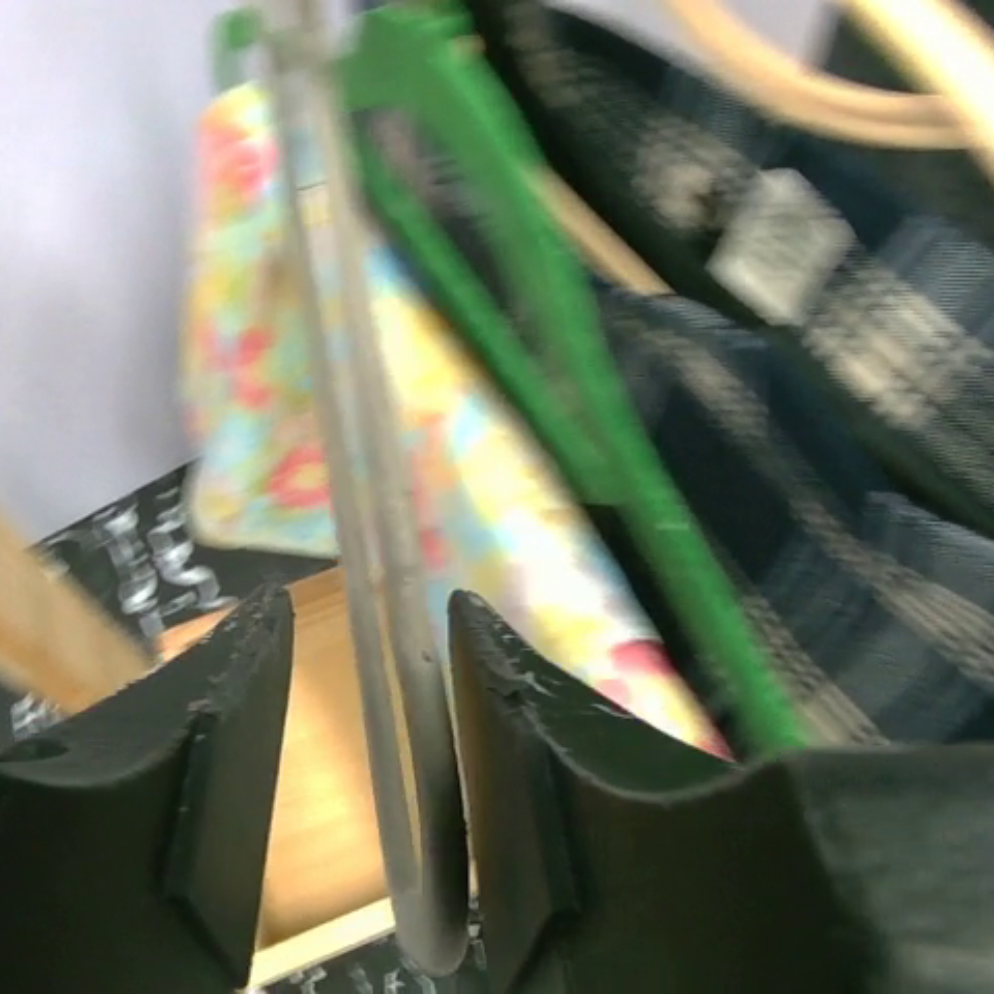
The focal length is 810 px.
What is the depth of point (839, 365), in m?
0.237
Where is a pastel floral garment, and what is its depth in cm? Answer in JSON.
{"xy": [506, 537], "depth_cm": 23.8}
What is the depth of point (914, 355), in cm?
22.2
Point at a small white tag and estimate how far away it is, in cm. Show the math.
Position in the image: (785, 239)
Opposite edges: (745, 301), (817, 190)
Span in the image = sqrt((817 - 745)^2 + (301 - 190)^2) = 132 px
Actual span: about 3.7 cm
Depth = focal length * actual span / span in the image = 810 * 3.7 / 132 = 22.7 cm
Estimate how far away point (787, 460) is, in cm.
20.5
